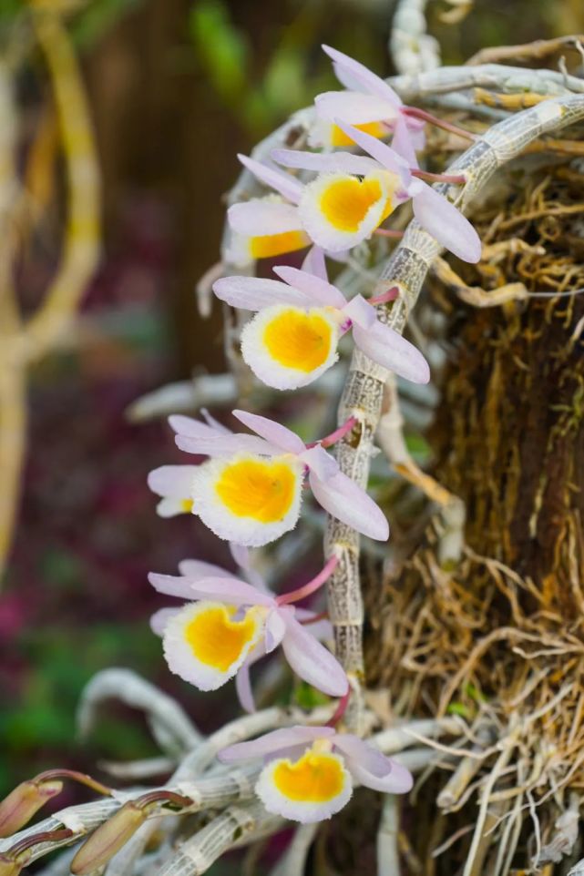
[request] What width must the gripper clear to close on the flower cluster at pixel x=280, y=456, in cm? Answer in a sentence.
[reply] It measures about 6.2 centimeters.
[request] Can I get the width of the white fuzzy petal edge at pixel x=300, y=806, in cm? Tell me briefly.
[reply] Around 2.2 centimeters, I'd say.
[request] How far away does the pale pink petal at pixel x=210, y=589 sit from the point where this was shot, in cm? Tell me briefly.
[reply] About 36.4 centimeters.
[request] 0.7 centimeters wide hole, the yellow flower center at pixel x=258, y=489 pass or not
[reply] no
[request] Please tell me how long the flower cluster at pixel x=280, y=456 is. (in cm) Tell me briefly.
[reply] 17.6 centimeters end to end.
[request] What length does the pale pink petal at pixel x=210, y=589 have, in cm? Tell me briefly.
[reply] About 3.0 centimeters.
